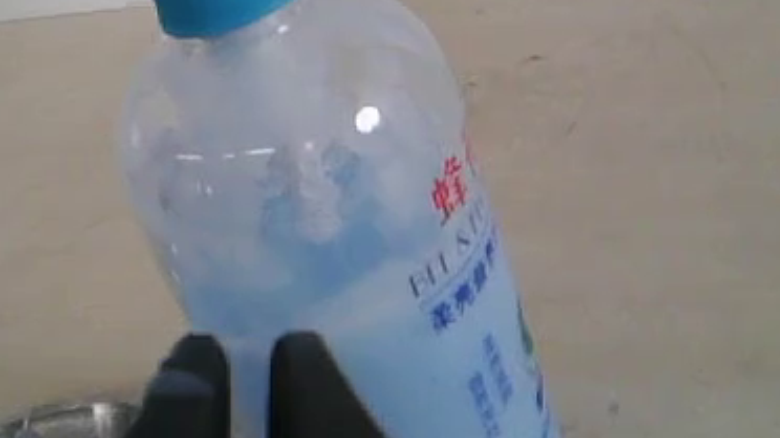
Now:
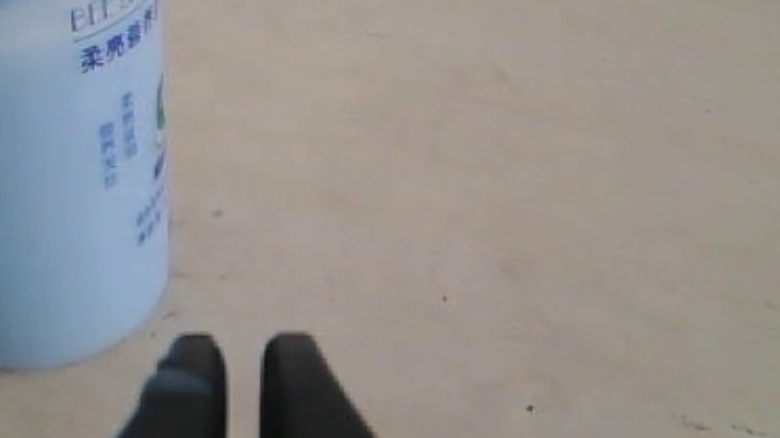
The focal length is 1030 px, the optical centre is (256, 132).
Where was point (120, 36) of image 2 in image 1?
[466, 284]
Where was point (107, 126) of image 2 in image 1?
[476, 378]
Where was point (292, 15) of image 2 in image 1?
[627, 145]
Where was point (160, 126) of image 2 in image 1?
[529, 352]
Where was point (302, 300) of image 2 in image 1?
out of view
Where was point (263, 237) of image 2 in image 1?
[675, 433]
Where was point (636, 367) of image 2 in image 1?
out of view
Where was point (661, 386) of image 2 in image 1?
out of view
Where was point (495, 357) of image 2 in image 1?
out of view
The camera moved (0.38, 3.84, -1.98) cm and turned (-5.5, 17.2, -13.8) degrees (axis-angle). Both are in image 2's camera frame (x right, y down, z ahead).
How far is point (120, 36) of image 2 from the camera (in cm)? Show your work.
Same point in image 1: (466, 284)
Lens distortion: small
With the camera's turn undone = (466, 284) rotated by (5.5, -17.2, 13.8) degrees = (126, 191)
Disparity in y = 191 − 36 = 155 px
Pixels from centre = 191 − 132 = 59 px
Depth = (focal length × move down − pixels from centre × move ahead) ÷ disparity = (1030 × 3.84 − 59 × (-1.98)) ÷ 155 = (3955.2 − (-116.82)) ÷ 155 = 4072.02 ÷ 155 = 26.3 cm
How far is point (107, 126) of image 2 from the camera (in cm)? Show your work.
Same point in image 1: (476, 378)
Lens distortion: small
With the camera's turn undone = (476, 378) rotated by (5.5, -17.2, 13.8) degrees = (114, 281)
Disparity in y = 281 − 126 = 155 px
Pixels from centre = 281 − 132 = 149 px
Depth = (focal length × move down − pixels from centre × move ahead) ÷ disparity = (1030 × 3.84 − 149 × (-1.98)) ÷ 155 = (3955.2 − (-295.02)) ÷ 155 = 4250.22 ÷ 155 = 27.4 cm
